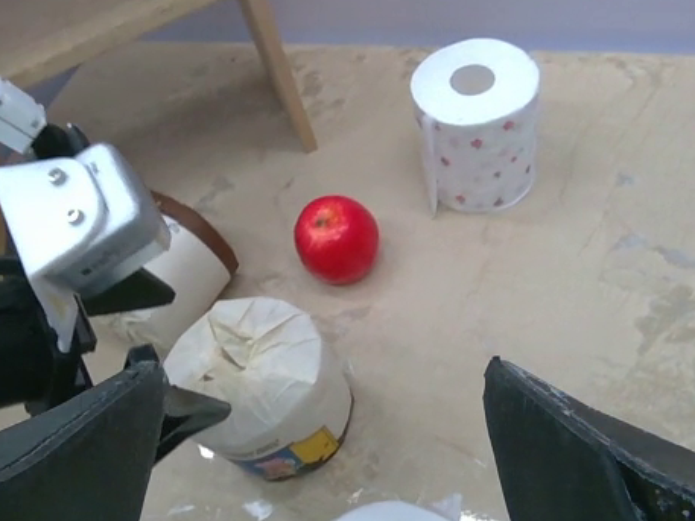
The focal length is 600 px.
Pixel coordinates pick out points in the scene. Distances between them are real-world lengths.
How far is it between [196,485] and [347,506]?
131 millimetres

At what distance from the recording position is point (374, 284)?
22.06 inches

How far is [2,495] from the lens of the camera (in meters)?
0.073

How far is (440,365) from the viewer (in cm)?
50.1

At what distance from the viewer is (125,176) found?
20.3 cm

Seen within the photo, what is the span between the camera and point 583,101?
635 mm

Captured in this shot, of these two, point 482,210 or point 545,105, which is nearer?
point 482,210

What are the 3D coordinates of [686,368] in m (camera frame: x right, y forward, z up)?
(0.258, 0.456, -0.082)

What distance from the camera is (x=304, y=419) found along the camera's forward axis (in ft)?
1.323

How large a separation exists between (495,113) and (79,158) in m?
0.365

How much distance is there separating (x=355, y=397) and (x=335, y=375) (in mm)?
70

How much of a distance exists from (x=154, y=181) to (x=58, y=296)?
527mm

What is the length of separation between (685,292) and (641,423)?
0.121 metres

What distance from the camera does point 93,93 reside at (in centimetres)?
85.3

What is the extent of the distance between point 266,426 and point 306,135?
373mm

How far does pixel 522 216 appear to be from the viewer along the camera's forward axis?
56.8 cm

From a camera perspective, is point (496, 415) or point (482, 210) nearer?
point (496, 415)

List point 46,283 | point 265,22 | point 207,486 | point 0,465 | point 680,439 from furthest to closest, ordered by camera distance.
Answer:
point 265,22, point 207,486, point 680,439, point 46,283, point 0,465

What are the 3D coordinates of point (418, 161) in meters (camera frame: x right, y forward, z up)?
(0.074, 0.637, 0.102)

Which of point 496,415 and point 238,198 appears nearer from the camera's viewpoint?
point 496,415

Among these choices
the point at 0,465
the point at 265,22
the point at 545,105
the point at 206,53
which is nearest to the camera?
the point at 0,465

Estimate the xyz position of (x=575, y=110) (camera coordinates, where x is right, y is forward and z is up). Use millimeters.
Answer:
(233, 631, 153)

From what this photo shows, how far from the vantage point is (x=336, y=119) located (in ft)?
2.306
